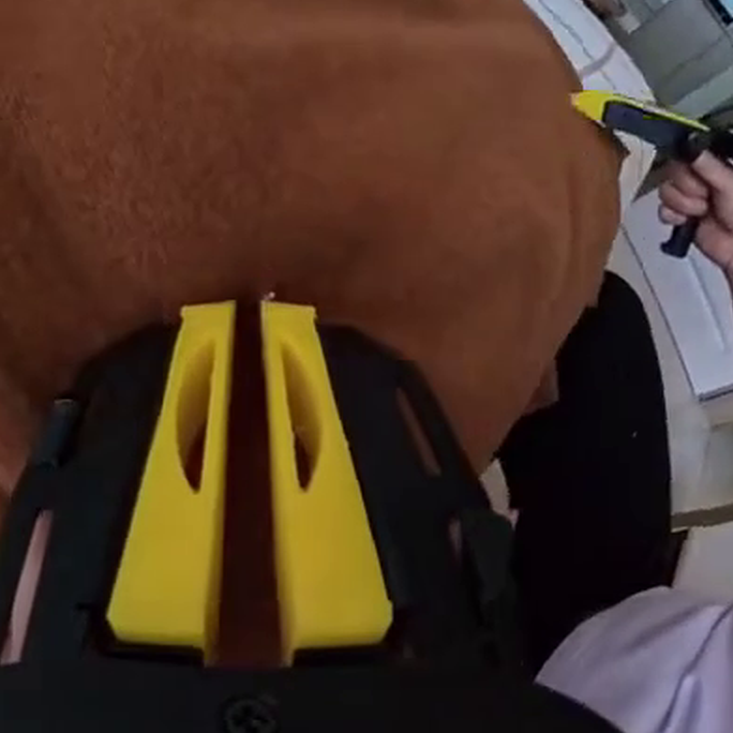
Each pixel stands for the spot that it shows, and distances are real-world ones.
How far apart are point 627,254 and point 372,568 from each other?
2.616 metres

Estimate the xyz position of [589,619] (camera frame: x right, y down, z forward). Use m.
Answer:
(0.209, 0.224, 0.434)

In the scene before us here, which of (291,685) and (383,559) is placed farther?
(383,559)

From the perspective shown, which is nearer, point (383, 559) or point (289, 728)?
point (289, 728)

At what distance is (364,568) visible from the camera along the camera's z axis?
0.242ft

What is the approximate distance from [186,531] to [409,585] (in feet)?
0.108

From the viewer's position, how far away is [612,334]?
565mm

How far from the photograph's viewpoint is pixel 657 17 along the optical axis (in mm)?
2874

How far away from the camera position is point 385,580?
2.87 inches

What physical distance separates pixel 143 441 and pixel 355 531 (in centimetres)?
3.8

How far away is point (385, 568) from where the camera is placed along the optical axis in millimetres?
74

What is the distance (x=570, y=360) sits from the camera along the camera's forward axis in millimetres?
541

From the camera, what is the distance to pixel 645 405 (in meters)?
0.567

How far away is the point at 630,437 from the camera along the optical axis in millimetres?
544

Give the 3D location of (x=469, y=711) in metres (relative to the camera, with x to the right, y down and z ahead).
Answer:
(0.014, 0.039, 0.054)

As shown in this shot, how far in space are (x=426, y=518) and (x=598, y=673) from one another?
38.3 cm

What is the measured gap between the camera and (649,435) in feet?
1.832

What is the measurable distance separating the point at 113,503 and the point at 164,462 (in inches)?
0.44

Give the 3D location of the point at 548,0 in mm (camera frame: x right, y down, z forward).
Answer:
(309, -532, 669)

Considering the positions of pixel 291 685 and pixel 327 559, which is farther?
pixel 327 559

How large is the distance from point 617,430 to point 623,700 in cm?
28.8
